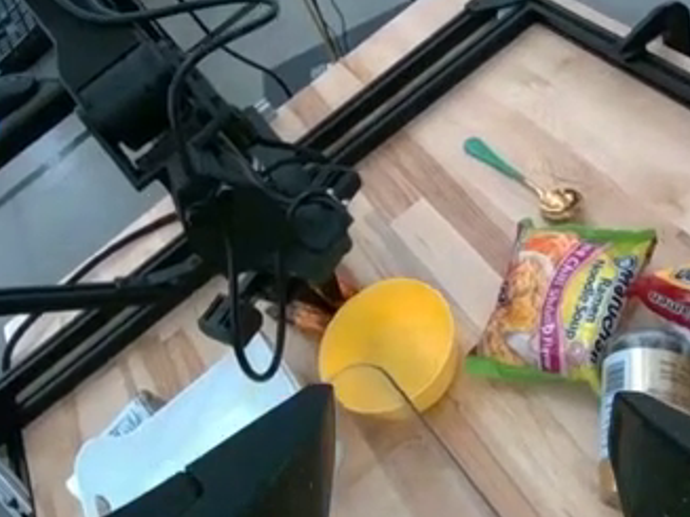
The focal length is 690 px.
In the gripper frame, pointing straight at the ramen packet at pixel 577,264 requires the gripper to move down.
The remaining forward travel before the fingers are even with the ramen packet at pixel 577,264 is 0.405 m.
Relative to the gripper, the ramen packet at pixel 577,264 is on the right.
